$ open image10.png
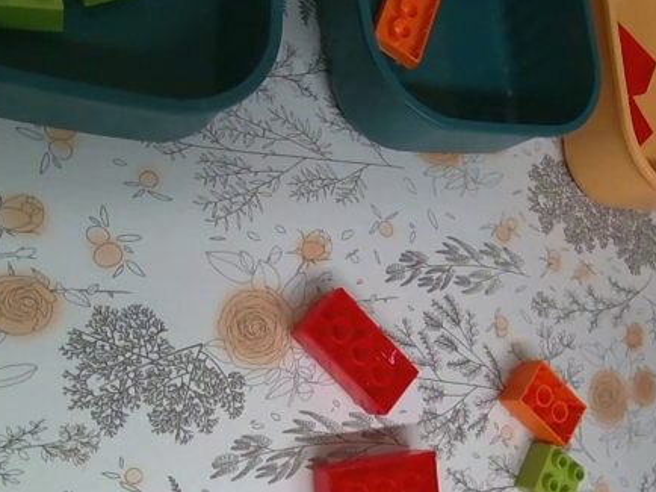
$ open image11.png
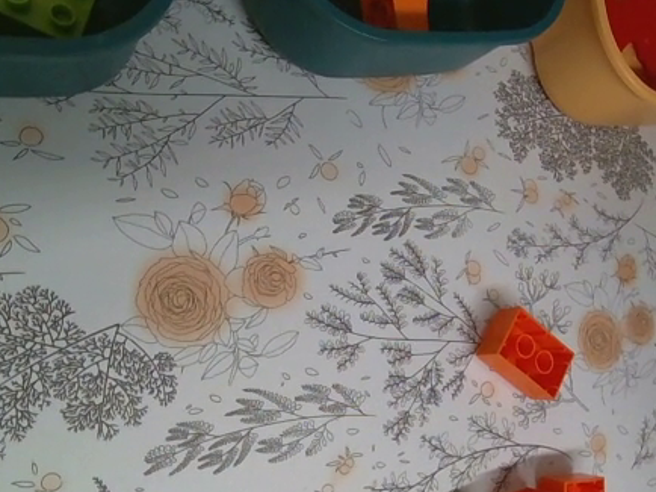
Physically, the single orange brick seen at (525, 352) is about 0.05 m in length.
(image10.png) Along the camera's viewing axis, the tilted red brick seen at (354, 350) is 0.30 m out.
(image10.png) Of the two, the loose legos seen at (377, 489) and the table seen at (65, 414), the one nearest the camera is the table.
